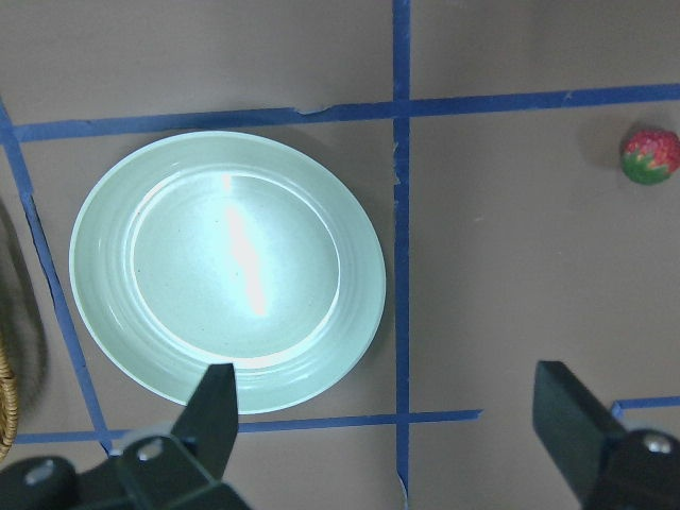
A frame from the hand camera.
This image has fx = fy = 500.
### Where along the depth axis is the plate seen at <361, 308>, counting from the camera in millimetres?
331

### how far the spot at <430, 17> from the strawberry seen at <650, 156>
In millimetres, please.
149

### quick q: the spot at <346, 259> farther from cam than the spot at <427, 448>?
no

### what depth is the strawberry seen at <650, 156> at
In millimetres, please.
285

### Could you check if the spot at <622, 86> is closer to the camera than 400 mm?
yes

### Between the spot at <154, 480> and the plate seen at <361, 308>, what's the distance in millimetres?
246

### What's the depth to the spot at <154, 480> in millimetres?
89

